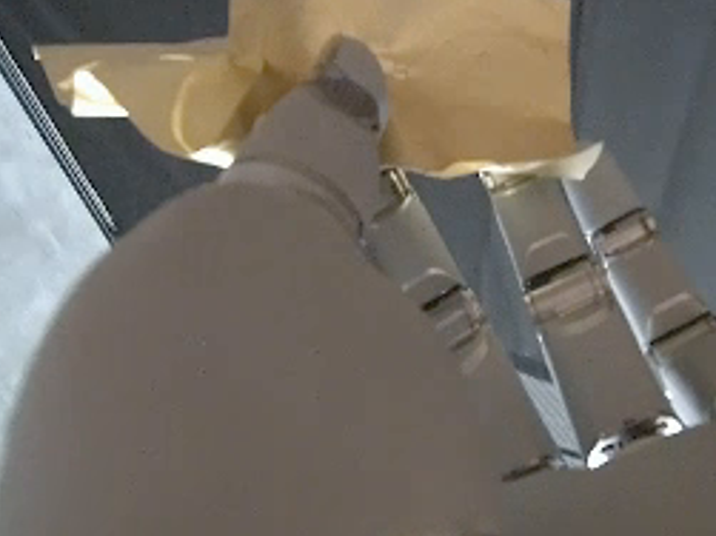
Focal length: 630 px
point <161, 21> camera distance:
0.739 m
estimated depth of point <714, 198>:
0.551 m
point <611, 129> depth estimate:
0.559 m
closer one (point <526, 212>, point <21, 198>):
point <526, 212>
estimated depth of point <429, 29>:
0.140 m
